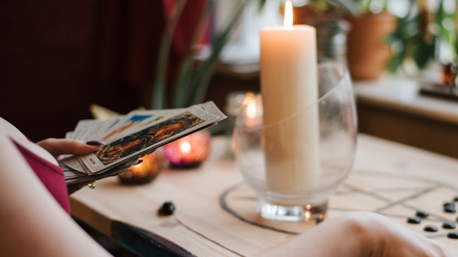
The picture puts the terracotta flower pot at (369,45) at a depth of 177 centimeters.
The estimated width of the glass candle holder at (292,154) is 14 centimeters.
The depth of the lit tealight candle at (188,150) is 122 centimeters.
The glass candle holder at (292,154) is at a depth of 101 centimeters.
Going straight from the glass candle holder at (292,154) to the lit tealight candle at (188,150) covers 26 centimeters.
